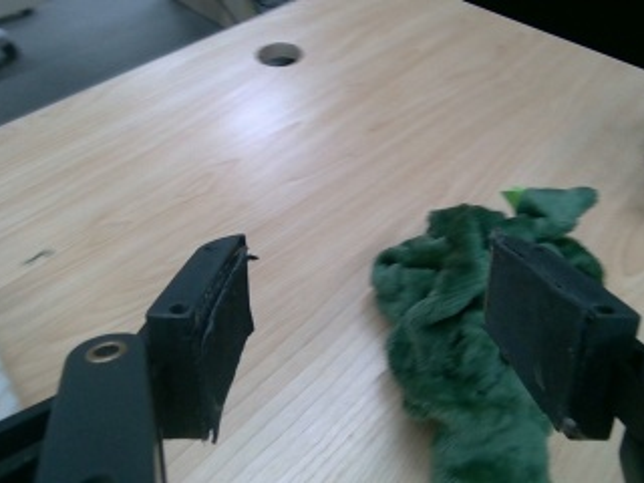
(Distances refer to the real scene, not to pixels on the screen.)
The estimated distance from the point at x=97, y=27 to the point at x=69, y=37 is 10.9 cm.
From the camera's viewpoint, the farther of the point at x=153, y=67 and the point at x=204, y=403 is the point at x=153, y=67.
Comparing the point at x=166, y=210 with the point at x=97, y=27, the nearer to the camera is the point at x=166, y=210.
